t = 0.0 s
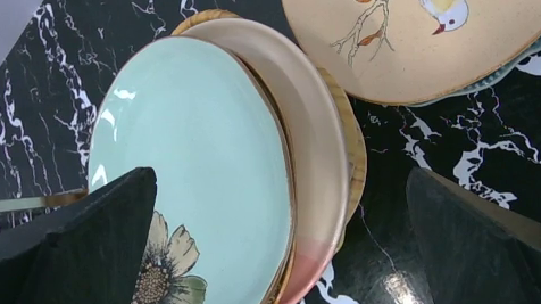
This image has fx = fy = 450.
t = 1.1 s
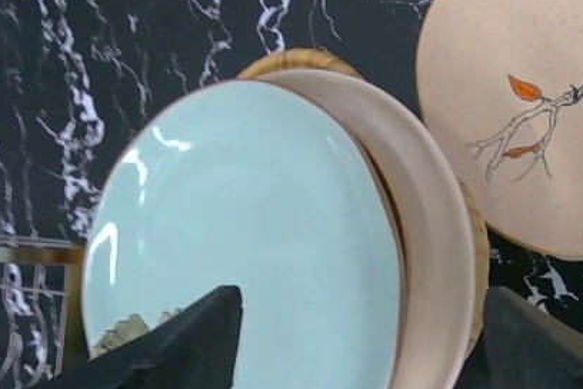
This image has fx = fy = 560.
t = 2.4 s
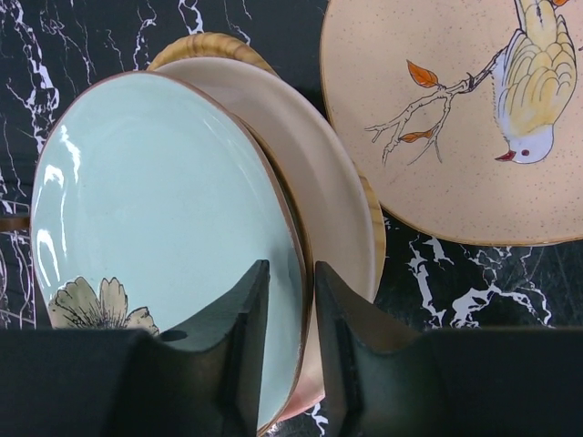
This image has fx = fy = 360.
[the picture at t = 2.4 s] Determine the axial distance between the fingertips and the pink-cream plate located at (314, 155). Approx. 0.043 m
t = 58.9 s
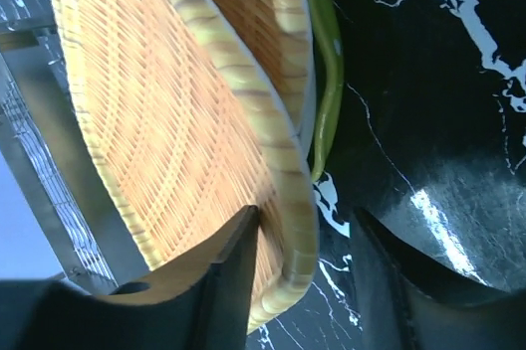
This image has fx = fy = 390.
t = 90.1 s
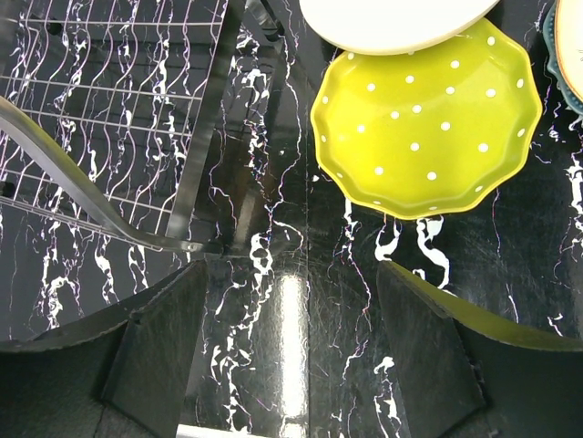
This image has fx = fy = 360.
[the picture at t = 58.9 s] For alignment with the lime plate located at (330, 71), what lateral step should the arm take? Right 0.011 m
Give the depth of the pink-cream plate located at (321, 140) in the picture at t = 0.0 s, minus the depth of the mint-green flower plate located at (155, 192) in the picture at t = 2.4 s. 0.078 m
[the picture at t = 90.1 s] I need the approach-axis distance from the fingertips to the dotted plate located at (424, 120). Approx. 0.205 m
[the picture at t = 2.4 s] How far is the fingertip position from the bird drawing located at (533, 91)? Approx. 0.158 m
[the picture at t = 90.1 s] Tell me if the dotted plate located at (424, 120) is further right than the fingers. Yes
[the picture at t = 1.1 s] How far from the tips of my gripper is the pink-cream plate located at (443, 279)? Approx. 0.096 m
